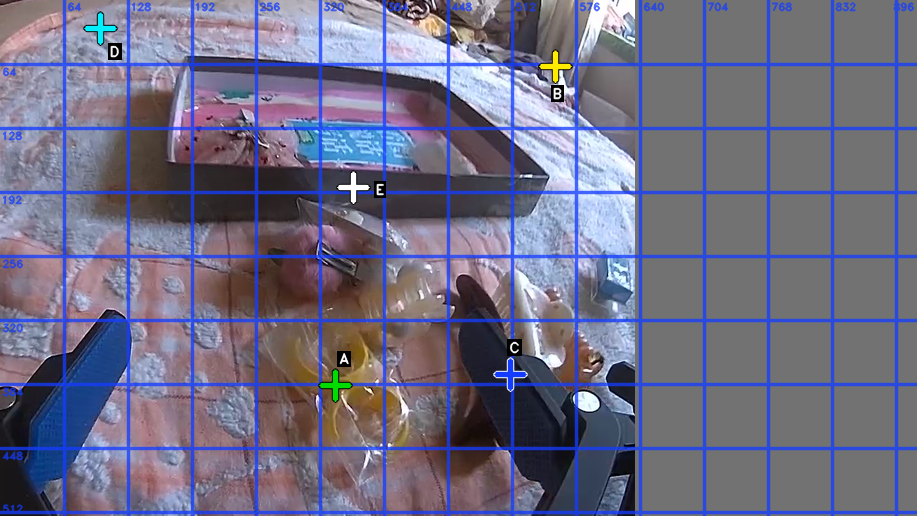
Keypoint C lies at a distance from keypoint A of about 9.8cm.
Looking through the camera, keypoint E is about 25.1cm away.
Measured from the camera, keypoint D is 53.9cm away.
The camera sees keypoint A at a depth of 16.9cm.
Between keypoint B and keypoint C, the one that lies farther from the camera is keypoint B.
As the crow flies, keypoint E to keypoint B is 167.8cm.
